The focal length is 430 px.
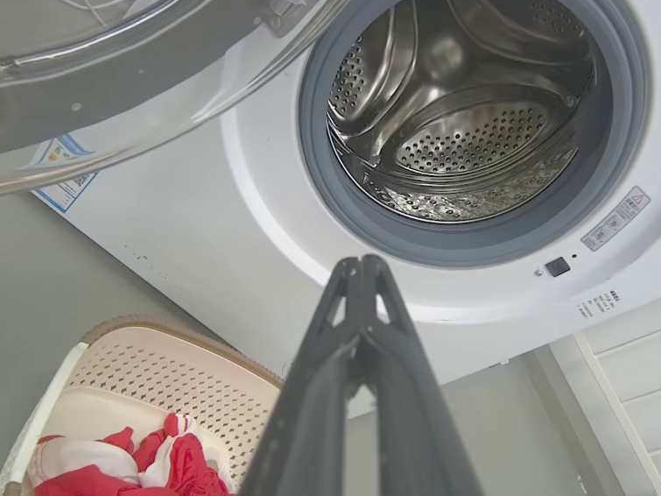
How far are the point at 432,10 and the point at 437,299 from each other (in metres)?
0.478

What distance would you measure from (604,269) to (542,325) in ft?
0.341

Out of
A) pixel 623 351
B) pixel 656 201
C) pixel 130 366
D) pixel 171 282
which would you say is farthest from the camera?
pixel 623 351

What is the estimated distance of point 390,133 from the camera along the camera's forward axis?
854mm

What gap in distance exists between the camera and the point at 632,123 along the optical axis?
0.386 metres

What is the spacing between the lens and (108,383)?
52.2 cm

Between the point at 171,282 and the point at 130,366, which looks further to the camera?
the point at 171,282

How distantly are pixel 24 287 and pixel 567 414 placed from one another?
185.5cm

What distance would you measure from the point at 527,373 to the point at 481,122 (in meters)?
1.186

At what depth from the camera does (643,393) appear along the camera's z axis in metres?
1.699

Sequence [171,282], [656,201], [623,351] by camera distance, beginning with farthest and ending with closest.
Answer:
[623,351] → [171,282] → [656,201]

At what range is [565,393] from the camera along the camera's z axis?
1720mm

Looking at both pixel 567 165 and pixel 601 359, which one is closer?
pixel 567 165

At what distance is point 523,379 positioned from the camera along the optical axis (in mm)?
1563

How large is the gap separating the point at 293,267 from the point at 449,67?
1.575ft

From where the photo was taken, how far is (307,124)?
0.454 metres

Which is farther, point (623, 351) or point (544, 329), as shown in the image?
point (623, 351)

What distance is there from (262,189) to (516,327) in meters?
0.365

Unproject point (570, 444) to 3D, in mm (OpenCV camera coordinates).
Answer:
(930, 769, 1587)

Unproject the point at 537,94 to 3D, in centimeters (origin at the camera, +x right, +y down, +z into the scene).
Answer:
(37.5, -28.0, 74.9)

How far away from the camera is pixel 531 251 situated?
0.494m

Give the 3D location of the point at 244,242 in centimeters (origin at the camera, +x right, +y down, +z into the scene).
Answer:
(-10.6, -0.6, 54.5)

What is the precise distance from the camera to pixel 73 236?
1.999ft
